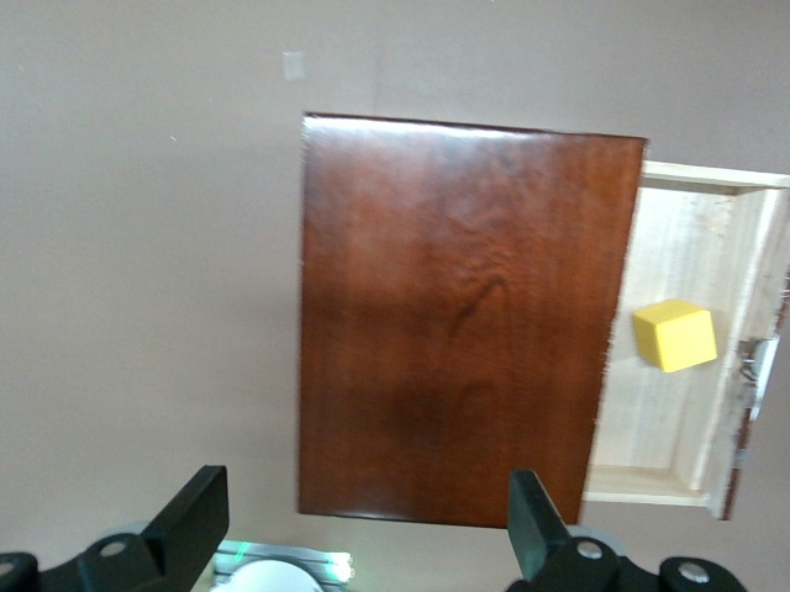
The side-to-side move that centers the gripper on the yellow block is 26.0 centimeters to the right.
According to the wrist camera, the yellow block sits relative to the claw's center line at 0.4 centimeters up.
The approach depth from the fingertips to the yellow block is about 26.7 centimeters.
